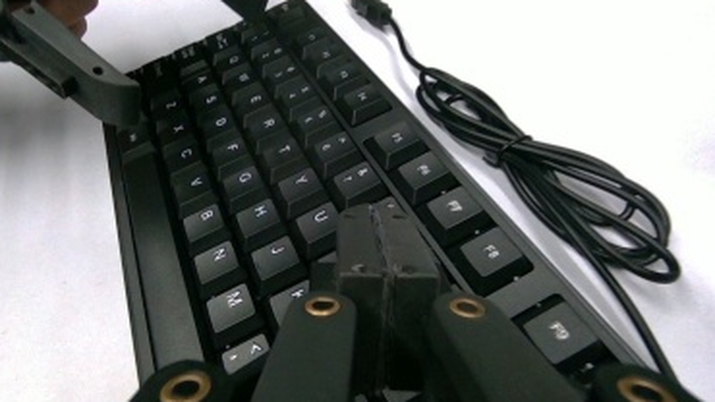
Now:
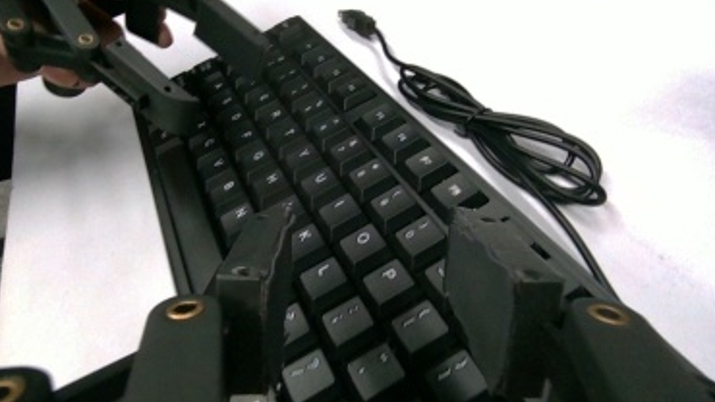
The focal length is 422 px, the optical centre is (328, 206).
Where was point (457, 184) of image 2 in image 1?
[494, 244]
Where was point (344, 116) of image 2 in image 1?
[353, 134]
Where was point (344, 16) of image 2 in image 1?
[354, 0]
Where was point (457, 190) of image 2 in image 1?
[494, 252]
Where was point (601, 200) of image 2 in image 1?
[673, 275]
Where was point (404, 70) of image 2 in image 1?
[425, 75]
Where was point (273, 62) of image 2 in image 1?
[268, 54]
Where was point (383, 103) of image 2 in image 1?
[400, 120]
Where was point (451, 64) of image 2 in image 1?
[479, 71]
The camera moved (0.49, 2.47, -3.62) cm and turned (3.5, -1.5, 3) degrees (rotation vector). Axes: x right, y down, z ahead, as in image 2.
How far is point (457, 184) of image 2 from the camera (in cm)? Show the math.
Match in image 1: (494, 244)
Lens distortion: small
With the camera's turn undone = (494, 244) rotated by (-3.5, 1.5, -3) degrees = (511, 261)
Disparity in y = 261 - 184 = 77 px
Pixels from centre = 261 - 206 = 55 px
Depth = (focal length * move down - pixels from centre * move ahead) / disparity = (422 * 2.47 - 55 * (-3.62)) / 77 = (1042.34 - (-199.1)) / 77 = 1241.44 / 77 = 16.1 cm
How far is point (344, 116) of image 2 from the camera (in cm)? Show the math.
Match in image 1: (353, 134)
Lens distortion: small
With the camera's turn undone = (353, 134) rotated by (-3.5, 1.5, -3) degrees = (361, 159)
Disparity in y = 159 - 116 = 43 px
Pixels from centre = 159 - 206 = -47 px
Depth = (focal length * move down - pixels from centre * move ahead) / disparity = (422 * 2.47 - (-47) * (-3.62)) / 43 = (1042.34 - 170.14) / 43 = 872.2 / 43 = 20.3 cm
